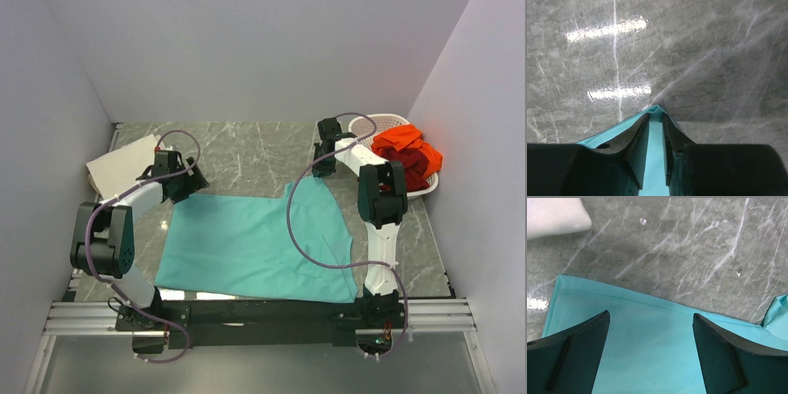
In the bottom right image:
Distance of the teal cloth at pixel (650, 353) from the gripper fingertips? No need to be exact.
About 9 cm.
